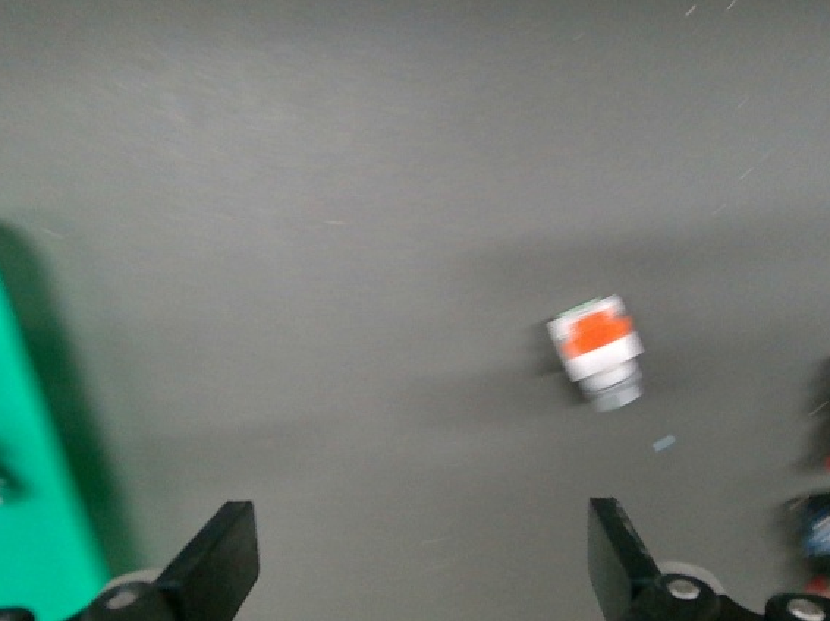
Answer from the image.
Q: How far must you still advance to be level with the green tray seen at (47, 569)? [m] Just the number.
A: 0.213
Q: how far up or down should you move the gripper, in its own frame, to line up on the green tray seen at (47, 569)? [m] Just the number. Positive means up.
A: -0.127
Q: Where does the green tray seen at (47, 569) sit laterally compared with the fingertips? [m] Just the number. Count left as positive.
A: 0.275
